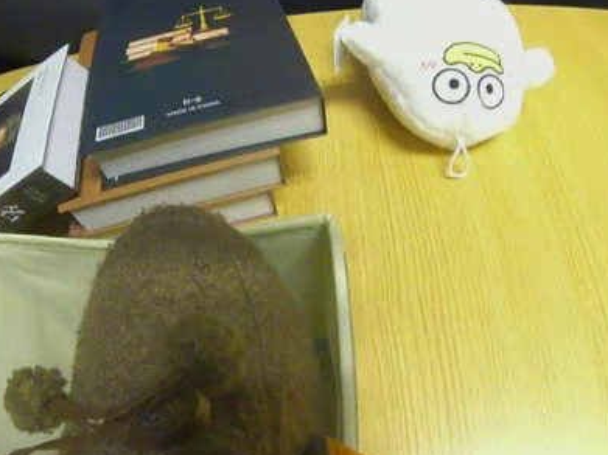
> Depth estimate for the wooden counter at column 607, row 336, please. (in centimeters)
Around 32.7 cm.
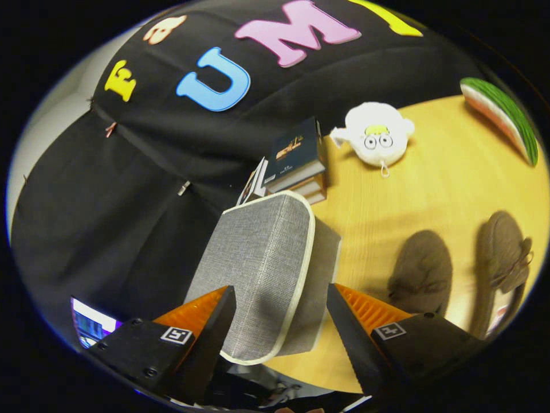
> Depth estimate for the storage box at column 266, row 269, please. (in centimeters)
Around 19.6 cm.
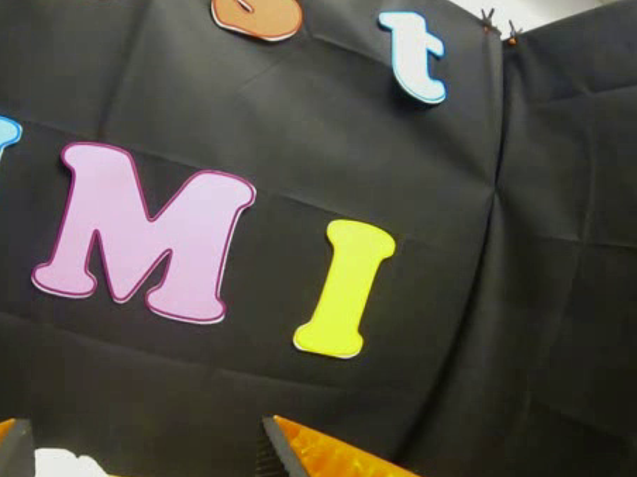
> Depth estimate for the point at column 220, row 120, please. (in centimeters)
Around 81.9 cm.
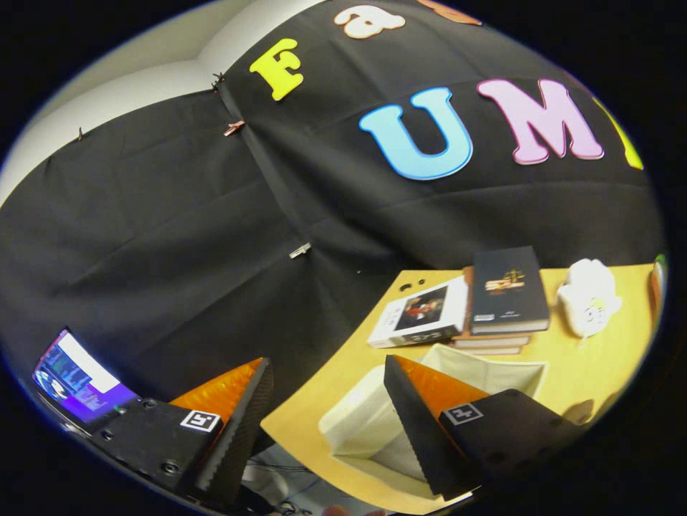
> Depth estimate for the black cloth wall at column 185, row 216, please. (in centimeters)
Around 69.5 cm.
